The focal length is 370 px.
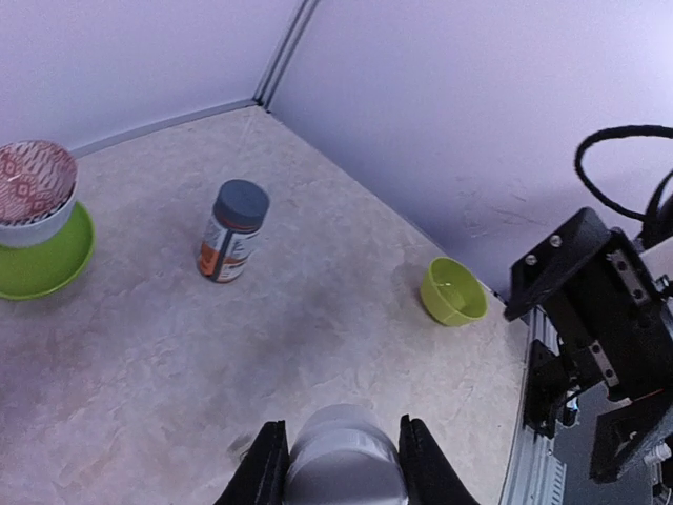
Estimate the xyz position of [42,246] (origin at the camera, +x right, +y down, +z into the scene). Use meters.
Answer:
(-0.308, -0.007, 0.302)

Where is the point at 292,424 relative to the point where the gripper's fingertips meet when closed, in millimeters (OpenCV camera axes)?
(-44, 113, 235)

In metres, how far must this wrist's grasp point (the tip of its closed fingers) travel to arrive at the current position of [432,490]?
0.038

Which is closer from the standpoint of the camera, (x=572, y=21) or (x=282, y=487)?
(x=282, y=487)

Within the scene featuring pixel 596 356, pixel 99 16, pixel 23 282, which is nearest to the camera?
pixel 596 356

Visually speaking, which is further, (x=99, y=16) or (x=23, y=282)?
(x=99, y=16)

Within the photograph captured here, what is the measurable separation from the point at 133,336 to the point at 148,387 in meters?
0.053

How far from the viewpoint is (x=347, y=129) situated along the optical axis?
0.739m

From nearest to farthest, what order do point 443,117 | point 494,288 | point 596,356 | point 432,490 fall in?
point 432,490 → point 596,356 → point 443,117 → point 494,288

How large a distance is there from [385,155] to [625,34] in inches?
20.60

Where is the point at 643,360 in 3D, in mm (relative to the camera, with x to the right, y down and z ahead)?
(178, 62, 159)

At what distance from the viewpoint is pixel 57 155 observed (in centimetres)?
30.2

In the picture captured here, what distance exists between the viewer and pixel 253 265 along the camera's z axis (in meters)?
0.439

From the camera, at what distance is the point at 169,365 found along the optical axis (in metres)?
0.310

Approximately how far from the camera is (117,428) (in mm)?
247

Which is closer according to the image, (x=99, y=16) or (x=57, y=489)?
(x=57, y=489)

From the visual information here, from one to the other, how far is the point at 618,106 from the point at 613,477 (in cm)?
60.8

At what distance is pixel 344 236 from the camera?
56.0 centimetres

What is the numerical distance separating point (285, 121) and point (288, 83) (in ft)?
0.287

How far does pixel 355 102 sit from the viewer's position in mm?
702

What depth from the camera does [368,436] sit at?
0.081 m

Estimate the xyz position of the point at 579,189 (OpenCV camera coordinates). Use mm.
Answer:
(440, -115, 571)

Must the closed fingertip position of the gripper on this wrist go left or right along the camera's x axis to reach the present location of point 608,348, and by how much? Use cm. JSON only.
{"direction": "right", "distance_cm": 16.1}

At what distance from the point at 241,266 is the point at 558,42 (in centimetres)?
60.5

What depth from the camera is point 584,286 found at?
0.602 feet

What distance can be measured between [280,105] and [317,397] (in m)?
0.647

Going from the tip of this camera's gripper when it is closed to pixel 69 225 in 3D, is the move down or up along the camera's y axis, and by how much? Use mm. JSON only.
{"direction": "up", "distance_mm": 81}
